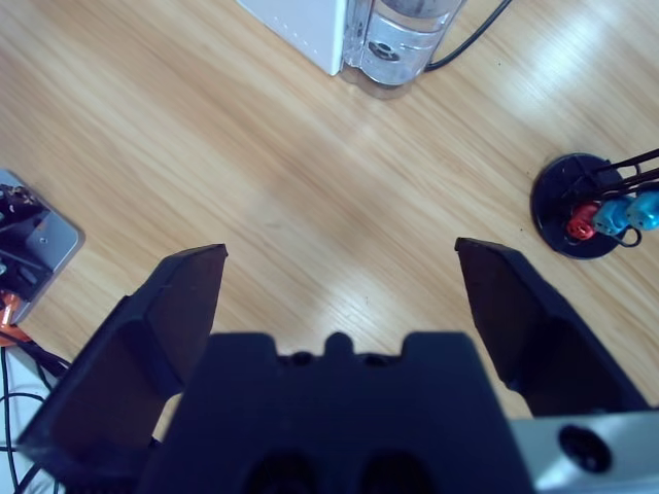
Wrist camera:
Q: what depth is the spot at (174,116) at
A: 29.5cm.
Q: what depth is the spot at (475,64) at
A: 31.8cm.
Q: what depth is the spot at (323,134) at
A: 30.5cm.
Q: what depth is the spot at (44,297) at
A: 28.3cm.
Q: what depth is the spot at (509,137) at
A: 31.9cm.
Q: what depth is the spot at (441,176) at
A: 31.3cm.
Q: What's the camera's distance to the spot at (584,361)?
A: It's 6.5cm away.
